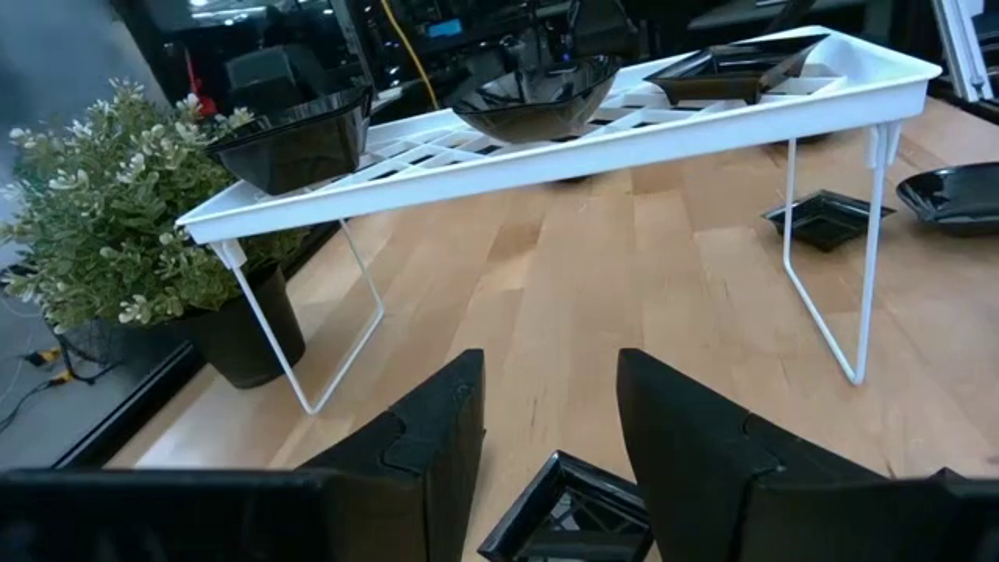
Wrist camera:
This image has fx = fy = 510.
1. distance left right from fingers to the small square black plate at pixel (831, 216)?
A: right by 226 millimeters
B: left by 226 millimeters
A: right by 226 millimeters
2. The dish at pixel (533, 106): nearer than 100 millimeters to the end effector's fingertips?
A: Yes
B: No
B: No
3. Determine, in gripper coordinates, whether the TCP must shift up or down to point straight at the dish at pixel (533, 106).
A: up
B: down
A: up
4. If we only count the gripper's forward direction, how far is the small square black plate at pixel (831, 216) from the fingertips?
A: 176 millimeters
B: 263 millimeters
B: 263 millimeters
